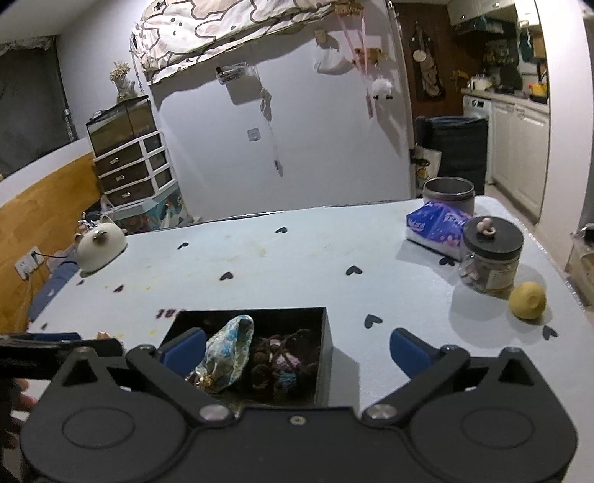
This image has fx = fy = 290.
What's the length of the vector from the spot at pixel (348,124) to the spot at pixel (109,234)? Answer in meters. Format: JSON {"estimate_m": 0.997}
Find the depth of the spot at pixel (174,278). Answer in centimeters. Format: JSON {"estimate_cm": 56.1}
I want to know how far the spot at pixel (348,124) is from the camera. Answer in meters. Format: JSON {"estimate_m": 1.133}
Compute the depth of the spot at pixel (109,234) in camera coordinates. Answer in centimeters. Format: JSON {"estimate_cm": 70.5}
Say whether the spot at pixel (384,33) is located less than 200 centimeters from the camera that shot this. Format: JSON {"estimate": true}
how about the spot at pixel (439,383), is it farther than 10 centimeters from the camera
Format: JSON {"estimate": false}
